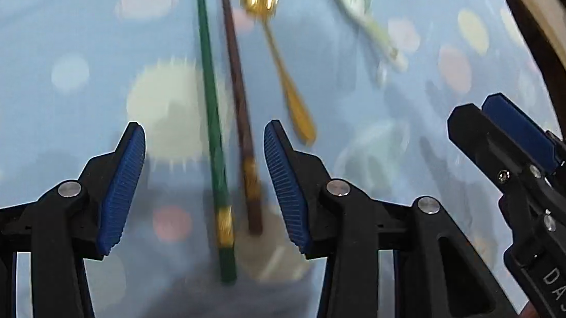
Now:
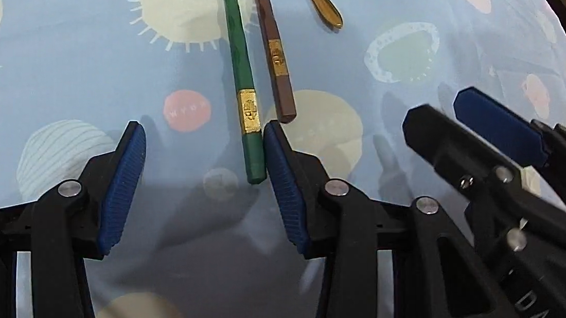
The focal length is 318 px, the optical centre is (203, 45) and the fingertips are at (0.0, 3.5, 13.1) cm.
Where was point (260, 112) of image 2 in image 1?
[234, 228]
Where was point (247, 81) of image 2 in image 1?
[224, 200]
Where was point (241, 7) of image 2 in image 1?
[222, 121]
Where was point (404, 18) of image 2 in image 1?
[379, 116]
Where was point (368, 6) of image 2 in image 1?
[345, 108]
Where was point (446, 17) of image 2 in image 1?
[422, 108]
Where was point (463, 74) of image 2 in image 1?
[427, 170]
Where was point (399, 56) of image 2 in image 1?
[366, 162]
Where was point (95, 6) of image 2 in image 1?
[85, 118]
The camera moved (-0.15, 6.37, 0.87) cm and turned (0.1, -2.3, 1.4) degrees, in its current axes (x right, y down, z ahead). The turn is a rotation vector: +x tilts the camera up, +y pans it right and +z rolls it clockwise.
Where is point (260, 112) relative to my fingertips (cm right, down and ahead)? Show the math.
In image 1: (234, 228)
Lens distortion: too large to triangulate
Estimated depth ≈ 13.4 cm
Right of the camera = (x - centre x) · depth / focal length = (260 - 203) · 13.4 / 318 = 2.4 cm
Down from the camera = (y - centre y) · depth / focal length = (112 - 45) · 13.4 / 318 = 2.8 cm
From the fingertips = (right, down, depth) - fingertips = (2.4, 2.8, 13.4) - (0.0, 3.5, 13.1) = (2.4, -0.7, 0.3) cm
Between the fingers? maybe
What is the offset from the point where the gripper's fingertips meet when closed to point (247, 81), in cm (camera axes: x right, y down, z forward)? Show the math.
In image 1: (224, 200)
Lens distortion: too large to triangulate
Estimated depth ≈ 13.8 cm
Right of the camera = (x - centre x) · depth / focal length = (247 - 203) · 13.8 / 318 = 1.9 cm
Down from the camera = (y - centre y) · depth / focal length = (81 - 45) · 13.8 / 318 = 1.6 cm
From the fingertips = (right, down, depth) - fingertips = (1.9, 1.6, 13.8) - (0.0, 3.5, 13.1) = (1.9, -1.9, 0.7) cm
Between the fingers? maybe
